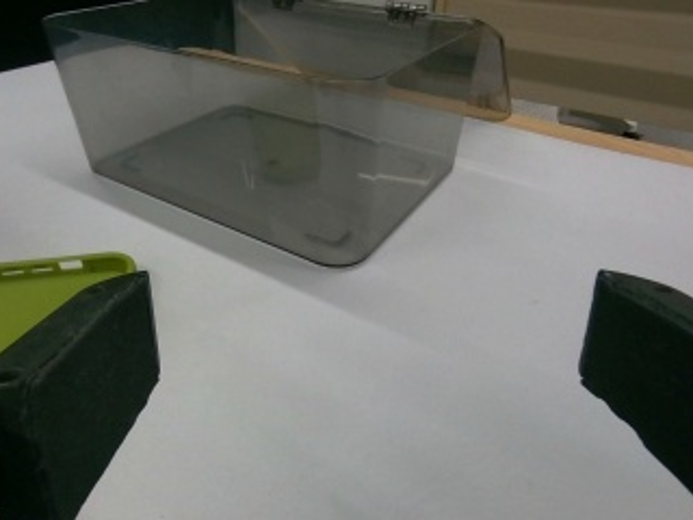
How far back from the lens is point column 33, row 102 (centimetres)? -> About 43.5 cm from the camera.
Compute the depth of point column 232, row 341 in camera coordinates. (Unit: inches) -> 8.2 in, roughly.
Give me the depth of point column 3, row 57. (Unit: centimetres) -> I'd estimate 119.5 cm.
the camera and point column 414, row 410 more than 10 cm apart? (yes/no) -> Yes
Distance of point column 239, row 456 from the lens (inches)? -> The depth is 6.5 in.
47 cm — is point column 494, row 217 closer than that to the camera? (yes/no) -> Yes
